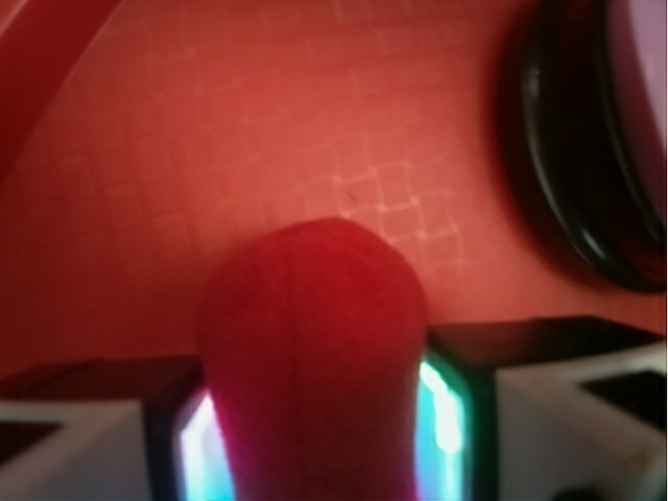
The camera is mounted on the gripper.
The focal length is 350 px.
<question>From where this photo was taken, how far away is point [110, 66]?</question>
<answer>7.3cm.</answer>
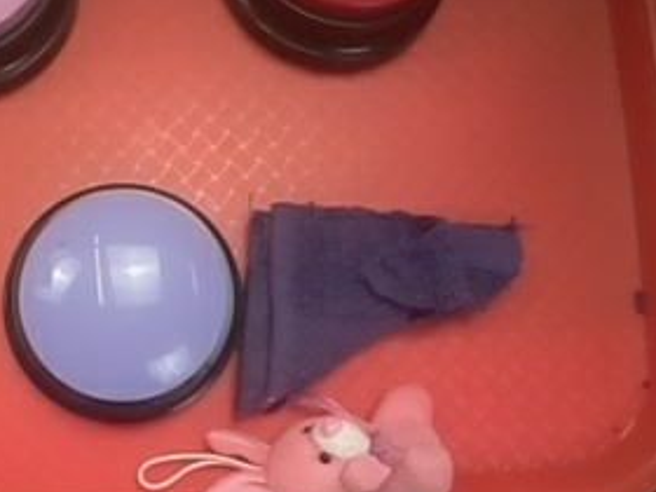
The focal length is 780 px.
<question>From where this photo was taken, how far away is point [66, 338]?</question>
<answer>25.2cm.</answer>
